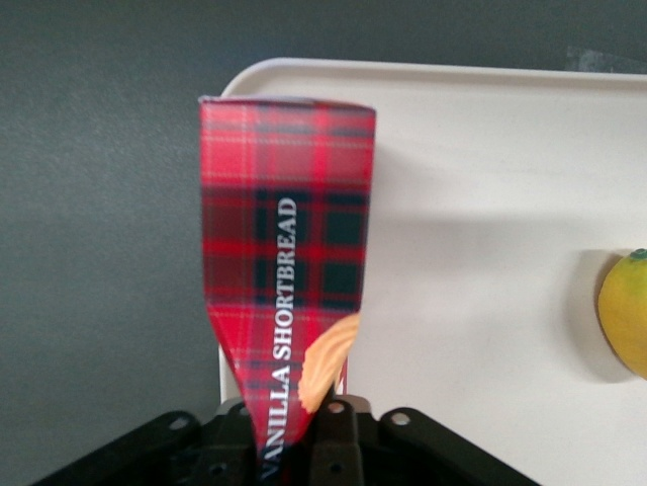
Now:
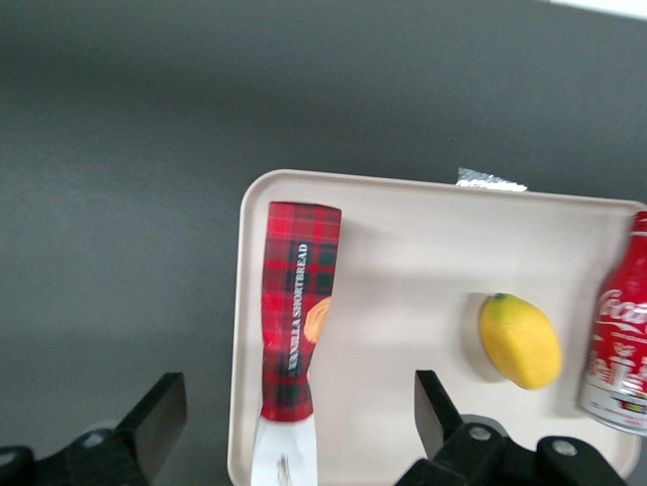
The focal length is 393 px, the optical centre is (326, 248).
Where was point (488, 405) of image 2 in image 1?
[607, 414]
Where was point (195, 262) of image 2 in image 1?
[152, 222]
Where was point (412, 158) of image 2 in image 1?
[492, 33]
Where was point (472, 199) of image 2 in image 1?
[591, 99]
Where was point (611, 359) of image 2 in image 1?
out of view
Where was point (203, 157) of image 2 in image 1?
[148, 49]
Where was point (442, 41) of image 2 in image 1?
out of view
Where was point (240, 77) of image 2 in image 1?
out of view
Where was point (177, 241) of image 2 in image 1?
[121, 190]
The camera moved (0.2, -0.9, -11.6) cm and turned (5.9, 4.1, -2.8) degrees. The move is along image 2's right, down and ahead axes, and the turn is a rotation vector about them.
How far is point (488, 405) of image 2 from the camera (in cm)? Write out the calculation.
Match in image 1: (607, 414)
Lens distortion: small
Without the rotation = (607, 414) rotated by (-5.9, -4.1, 2.8) degrees = (570, 468)
Parallax in x = 570 - 488 = 82 px
Pixels from centre = 570 - 326 = 244 px
Depth = (focal length * move right - pixels from centre * move ahead) / parallax = (393 * 0.2 - 244 * (-11.6)) / 82 = (78.6 - (-2830.4)) / 82 = 2909 / 82 = 35.5 cm
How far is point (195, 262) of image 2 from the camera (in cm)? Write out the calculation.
Match in image 1: (152, 222)
Lens distortion: small
Without the rotation = (152, 222) rotated by (-5.9, -4.1, 2.8) degrees = (118, 253)
Parallax in x = 118 - 195 = -77 px
Pixels from centre = 118 - 326 = -208 px
Depth = (focal length * move right - pixels from centre * move ahead) / parallax = (393 * 0.2 - (-208) * (-11.6)) / (-77) = (78.6 - 2412.8) / (-77) = -2334.2 / (-77) = 30.3 cm
